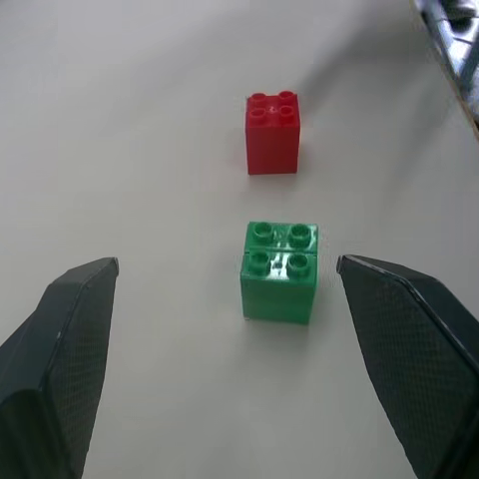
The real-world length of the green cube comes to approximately 4.6cm.
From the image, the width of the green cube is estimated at 3.2cm.
